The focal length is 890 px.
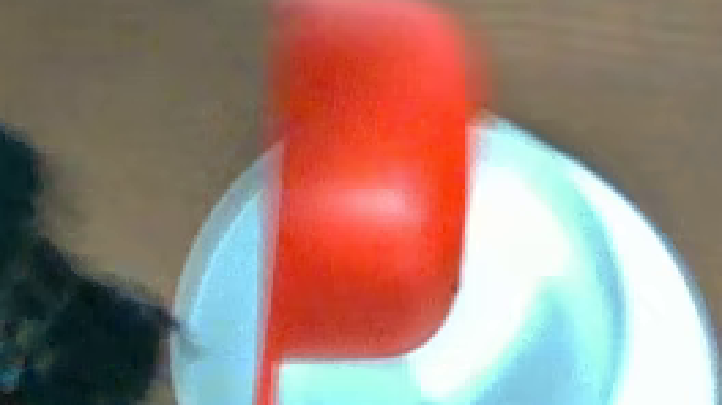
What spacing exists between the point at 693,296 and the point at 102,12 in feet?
0.927

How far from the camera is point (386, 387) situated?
26.7 cm

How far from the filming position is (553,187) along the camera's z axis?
23.4 cm

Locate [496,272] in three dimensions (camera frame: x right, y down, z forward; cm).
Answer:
(4.0, 2.1, 26.9)

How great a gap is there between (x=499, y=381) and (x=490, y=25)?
147 millimetres

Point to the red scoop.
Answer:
[367, 162]

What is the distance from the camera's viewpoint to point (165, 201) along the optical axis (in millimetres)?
364

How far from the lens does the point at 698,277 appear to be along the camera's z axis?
0.957 ft

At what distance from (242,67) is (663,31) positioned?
164mm

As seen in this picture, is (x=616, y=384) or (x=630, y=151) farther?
(x=630, y=151)

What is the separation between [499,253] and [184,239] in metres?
0.141

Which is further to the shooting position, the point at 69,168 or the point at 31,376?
the point at 69,168

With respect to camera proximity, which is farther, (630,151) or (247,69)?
(247,69)

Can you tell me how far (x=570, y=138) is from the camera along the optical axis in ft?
1.052

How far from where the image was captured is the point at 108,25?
406 millimetres

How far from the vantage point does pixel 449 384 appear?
262mm

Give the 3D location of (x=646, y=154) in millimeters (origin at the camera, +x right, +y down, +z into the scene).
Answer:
(96, -16, 310)

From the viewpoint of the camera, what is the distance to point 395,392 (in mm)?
266
